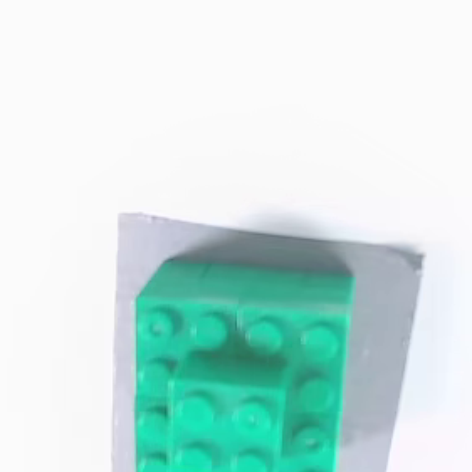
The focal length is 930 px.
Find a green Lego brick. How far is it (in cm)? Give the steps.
Location: (241, 343)
Opposite edges: (137, 371), (341, 390)
Apparent span = √((341 - 137)² + (390 - 371)²) = 205 px
Real span ≈ 3.1 cm
Distance from the camera = focal length · real span / apparent span = 930 · 3.1 / 205 = 14.1 cm
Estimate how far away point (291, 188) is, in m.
0.147
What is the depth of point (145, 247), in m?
0.153
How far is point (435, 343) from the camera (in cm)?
15.5
